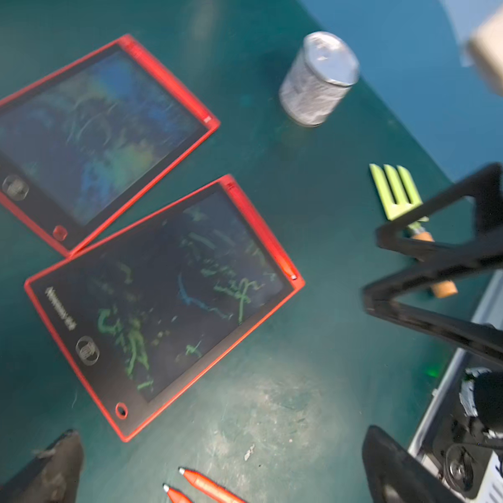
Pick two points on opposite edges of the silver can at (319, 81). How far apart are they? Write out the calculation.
True size ≈ 6.9 cm
Edge pixels: (294, 60), (341, 99)
Size in the image = √((341 - 294)² + (99 - 60)²) = 61 px
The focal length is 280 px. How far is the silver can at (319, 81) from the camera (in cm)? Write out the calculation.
Depth = focal length · true size / size in the image = 280 · 6.9 / 61 = 31.7 cm
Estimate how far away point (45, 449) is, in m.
0.200
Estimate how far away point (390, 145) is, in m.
0.416
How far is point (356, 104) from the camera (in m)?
0.419
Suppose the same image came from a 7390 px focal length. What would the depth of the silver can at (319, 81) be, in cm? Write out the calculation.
Depth = focal length · true size / size in the image = 7390 · 6.9 / 61 = 835.9 cm
